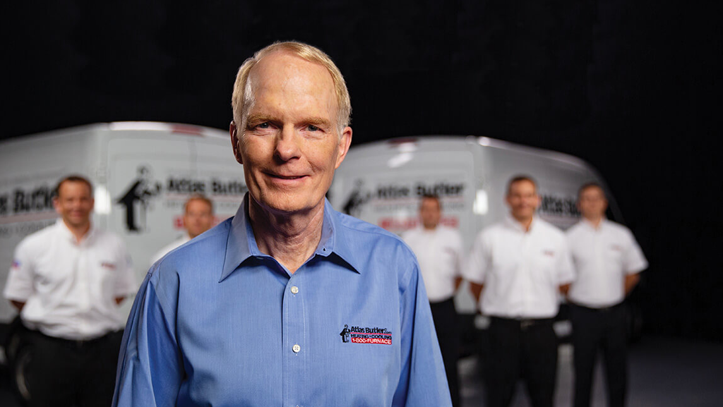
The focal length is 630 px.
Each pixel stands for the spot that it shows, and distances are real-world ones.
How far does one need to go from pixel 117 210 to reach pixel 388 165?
2.40 m

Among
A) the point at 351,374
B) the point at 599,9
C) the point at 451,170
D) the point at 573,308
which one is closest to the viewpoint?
the point at 351,374

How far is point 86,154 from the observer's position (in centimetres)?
486

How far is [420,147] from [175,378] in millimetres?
4780

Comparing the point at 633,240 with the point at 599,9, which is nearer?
the point at 633,240

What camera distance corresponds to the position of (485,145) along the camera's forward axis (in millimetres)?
5570

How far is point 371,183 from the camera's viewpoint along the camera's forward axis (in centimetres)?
593

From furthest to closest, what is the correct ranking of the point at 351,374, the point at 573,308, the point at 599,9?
the point at 599,9 → the point at 573,308 → the point at 351,374

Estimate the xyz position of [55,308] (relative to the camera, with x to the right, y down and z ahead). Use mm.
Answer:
(-1862, 639, 3825)

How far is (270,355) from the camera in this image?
3.69ft

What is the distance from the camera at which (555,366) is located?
4.11 m

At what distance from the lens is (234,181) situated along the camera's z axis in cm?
538

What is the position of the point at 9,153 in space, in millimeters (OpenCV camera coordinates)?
(-3106, -442, 5560)

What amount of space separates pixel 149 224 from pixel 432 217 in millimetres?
2302

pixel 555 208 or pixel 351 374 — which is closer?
pixel 351 374

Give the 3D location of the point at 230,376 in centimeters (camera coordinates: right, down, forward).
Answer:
(-23, 30, 110)

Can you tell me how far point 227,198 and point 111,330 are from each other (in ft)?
5.43

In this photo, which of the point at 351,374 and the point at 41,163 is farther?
the point at 41,163

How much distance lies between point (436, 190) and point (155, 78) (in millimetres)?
4641

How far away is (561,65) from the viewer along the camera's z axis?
7915 mm

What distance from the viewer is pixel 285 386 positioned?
1115 mm

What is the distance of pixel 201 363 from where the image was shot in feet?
3.62

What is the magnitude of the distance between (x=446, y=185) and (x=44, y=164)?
11.2ft
